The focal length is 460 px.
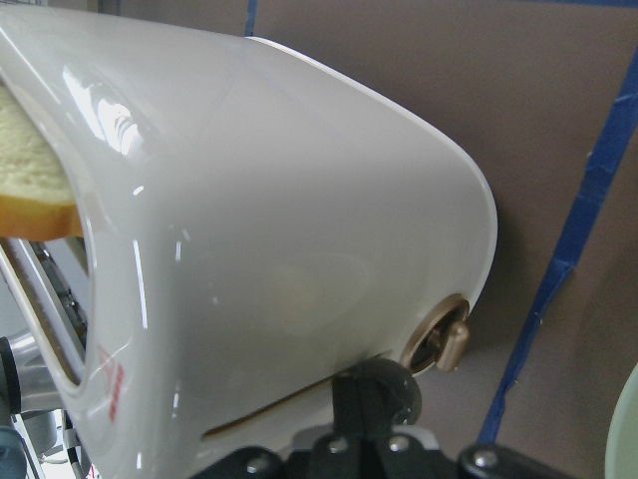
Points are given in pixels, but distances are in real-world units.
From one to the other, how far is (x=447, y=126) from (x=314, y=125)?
0.089 m

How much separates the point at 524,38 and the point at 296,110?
0.103 meters

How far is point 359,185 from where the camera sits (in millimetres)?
148

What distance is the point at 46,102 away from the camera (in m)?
0.137

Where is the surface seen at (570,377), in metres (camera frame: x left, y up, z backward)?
(-0.105, -0.060, -0.196)

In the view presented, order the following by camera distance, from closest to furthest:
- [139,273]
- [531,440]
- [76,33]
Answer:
[139,273] → [76,33] → [531,440]

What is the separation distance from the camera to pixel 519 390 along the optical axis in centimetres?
21.3

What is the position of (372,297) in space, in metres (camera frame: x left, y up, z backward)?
(-0.016, -0.020, -0.151)

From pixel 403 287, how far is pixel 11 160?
0.430 ft

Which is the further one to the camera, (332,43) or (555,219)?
(332,43)

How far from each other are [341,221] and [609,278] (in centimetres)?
11.6

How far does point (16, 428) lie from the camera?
1.881ft

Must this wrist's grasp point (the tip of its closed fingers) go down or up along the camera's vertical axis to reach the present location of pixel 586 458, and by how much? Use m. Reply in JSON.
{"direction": "down", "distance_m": 0.035}

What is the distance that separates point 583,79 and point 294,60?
5.02 inches

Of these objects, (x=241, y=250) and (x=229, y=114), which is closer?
(x=241, y=250)

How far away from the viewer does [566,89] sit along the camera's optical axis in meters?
0.182

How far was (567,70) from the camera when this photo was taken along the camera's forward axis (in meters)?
0.181

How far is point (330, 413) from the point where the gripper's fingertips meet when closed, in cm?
1.0

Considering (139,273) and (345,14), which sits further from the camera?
(345,14)

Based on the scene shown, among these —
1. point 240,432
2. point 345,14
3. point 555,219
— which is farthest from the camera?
point 345,14

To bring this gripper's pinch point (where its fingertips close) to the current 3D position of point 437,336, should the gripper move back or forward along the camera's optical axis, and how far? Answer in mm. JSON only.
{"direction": "forward", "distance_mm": 30}

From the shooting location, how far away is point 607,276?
0.180 meters

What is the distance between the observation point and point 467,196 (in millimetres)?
184

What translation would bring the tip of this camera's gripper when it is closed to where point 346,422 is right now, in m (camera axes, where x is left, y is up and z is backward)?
(0.005, 0.009, 0.034)

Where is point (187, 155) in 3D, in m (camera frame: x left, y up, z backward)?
(0.036, 0.021, -0.120)

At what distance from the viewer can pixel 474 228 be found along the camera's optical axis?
18.6 cm
